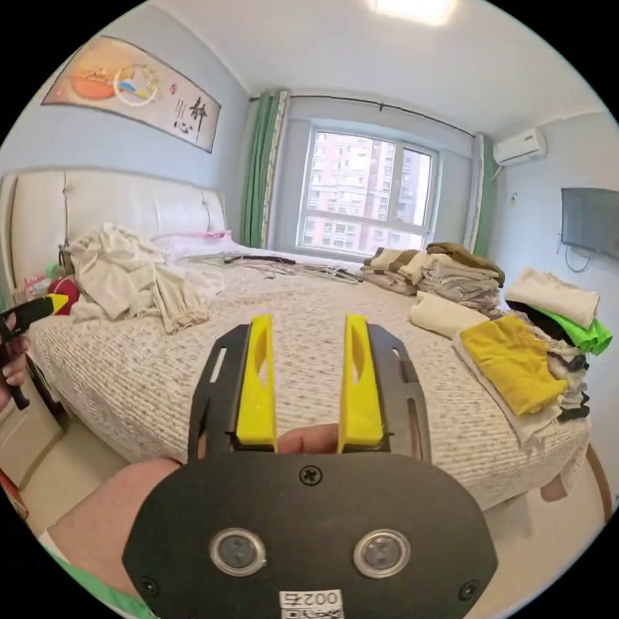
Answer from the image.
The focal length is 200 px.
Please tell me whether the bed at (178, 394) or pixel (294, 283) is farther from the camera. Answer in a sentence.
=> Between the bed at (178, 394) and pixel (294, 283), the greater distance from the camera belongs to pixel (294, 283).
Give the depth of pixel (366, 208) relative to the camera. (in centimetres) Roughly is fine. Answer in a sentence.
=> Seen from the camera, pixel (366, 208) lies at a depth of 272 cm.
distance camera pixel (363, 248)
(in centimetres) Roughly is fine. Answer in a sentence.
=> Pixel (363, 248) sits 292 cm from the camera.
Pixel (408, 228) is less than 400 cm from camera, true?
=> yes
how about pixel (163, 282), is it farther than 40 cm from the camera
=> yes
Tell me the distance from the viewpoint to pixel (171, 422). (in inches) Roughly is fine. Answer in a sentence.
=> The range from the camera to pixel (171, 422) is 9 in.
